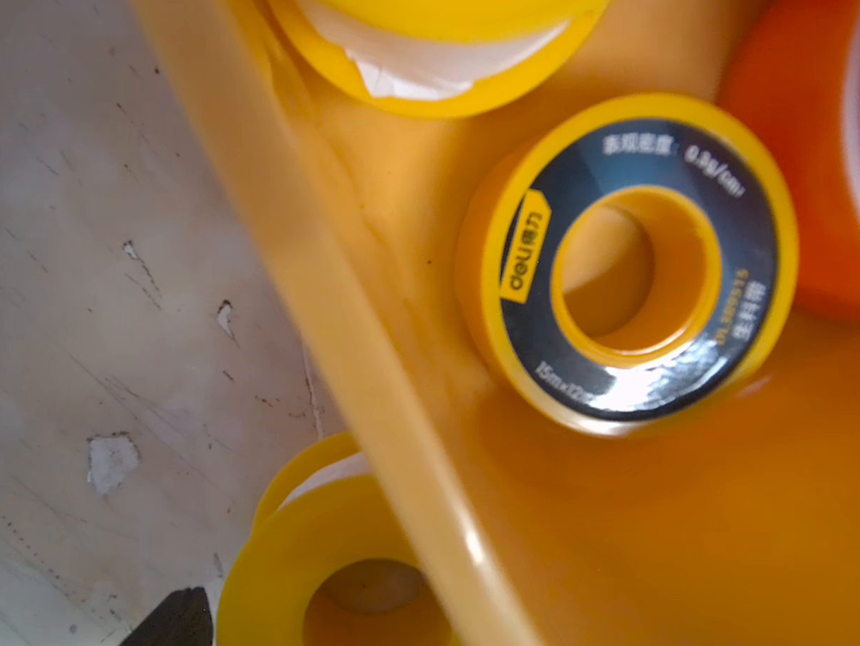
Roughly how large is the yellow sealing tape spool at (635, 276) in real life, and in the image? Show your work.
True size ≈ 5.2 cm
Opposite edges: (568, 120), (691, 406)
Size in pixels = sqrt((691 - 568)^2 + (406 - 120)^2) = 311 px
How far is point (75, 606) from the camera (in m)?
0.109
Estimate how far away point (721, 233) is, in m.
0.080
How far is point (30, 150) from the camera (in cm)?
9.4
